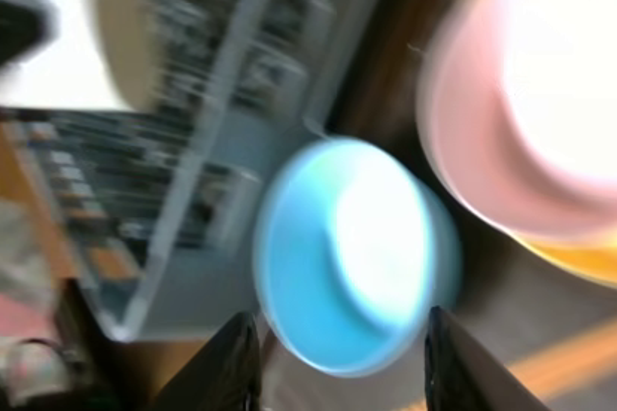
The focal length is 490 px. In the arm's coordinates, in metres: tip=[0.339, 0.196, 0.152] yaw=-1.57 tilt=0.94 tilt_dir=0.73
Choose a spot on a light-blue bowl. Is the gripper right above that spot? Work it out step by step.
Light-blue bowl: pixel (358, 265)
Going straight down, the gripper lands at: (581, 314)
Offset right in the picture ~ -0.125 m
Offset up in the picture ~ 0.023 m
Picture right, in the arm's axes = (cos(yaw), sin(yaw)) = (cos(-1.57), sin(-1.57)) = (0.001, -1.000)
Picture up, in the arm's axes = (-sin(yaw), cos(yaw)) = (1.000, 0.001)
Move = offset right * picture right + offset up * picture up = -0.125 * (0.001, -1.000) + 0.023 * (1.000, 0.001) = (0.023, 0.125) m
Goal = tip + move = (0.339, 0.196) + (0.023, 0.125) = (0.362, 0.321) m
Distance to move = sqrt(0.023**2 + 0.125**2) = 0.127 m
Lined up (within 0.02 m)? 0.127 >= 0.02, so no
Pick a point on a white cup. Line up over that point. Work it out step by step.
White cup: pixel (66, 84)
Going straight down, the gripper lands at: (581, 314)
Offset right in the picture ~ -0.155 m
Offset up in the picture ~ 0.098 m
Picture right, in the arm's axes = (cos(yaw), sin(yaw)) = (cos(-1.57), sin(-1.57)) = (0.001, -1.000)
Picture up, in the arm's axes = (-sin(yaw), cos(yaw)) = (1.000, 0.001)
Move = offset right * picture right + offset up * picture up = -0.155 * (0.001, -1.000) + 0.098 * (1.000, 0.001) = (0.098, 0.155) m
Goal = tip + move = (0.339, 0.196) + (0.098, 0.155) = (0.437, 0.351) m
Distance to move = sqrt(0.098**2 + 0.155**2) = 0.183 m
Already lined up (within 0.02 m)? 0.183 >= 0.02, so no
